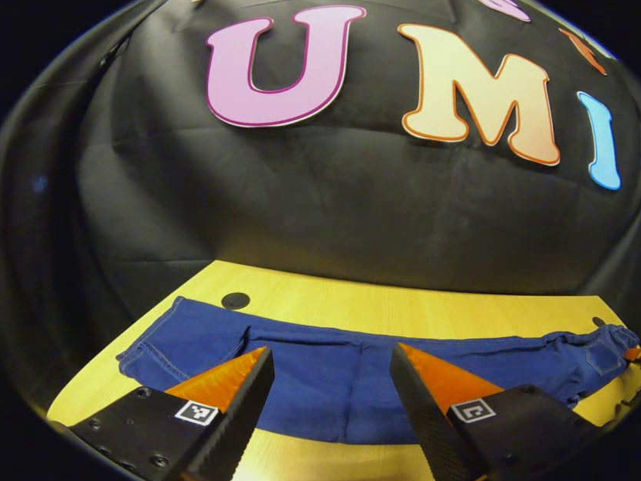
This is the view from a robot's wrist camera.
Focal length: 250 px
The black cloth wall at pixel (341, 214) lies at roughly 42 centimetres from the camera.
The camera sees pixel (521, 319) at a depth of 33 centimetres.
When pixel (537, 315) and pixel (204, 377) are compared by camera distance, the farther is pixel (537, 315).
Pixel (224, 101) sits 36 centimetres from the camera.
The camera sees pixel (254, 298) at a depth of 43 centimetres.
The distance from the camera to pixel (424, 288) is 46 centimetres.
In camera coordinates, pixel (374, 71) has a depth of 29 centimetres.
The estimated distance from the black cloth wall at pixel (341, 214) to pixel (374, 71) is 28 centimetres.
